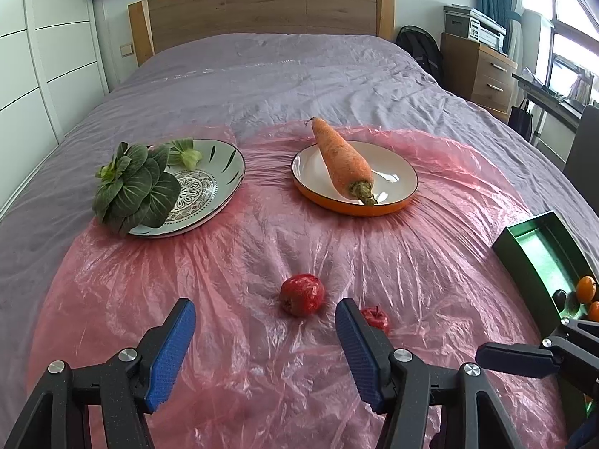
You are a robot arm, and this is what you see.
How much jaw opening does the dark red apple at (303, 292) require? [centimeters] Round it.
4 centimeters.
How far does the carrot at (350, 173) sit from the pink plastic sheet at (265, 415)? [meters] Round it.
0.25 meters.
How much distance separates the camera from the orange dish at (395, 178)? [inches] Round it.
12 inches.
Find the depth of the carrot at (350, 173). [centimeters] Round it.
27 centimeters.
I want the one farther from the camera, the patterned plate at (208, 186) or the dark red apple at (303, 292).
The patterned plate.
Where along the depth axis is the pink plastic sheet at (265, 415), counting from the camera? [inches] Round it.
6 inches.
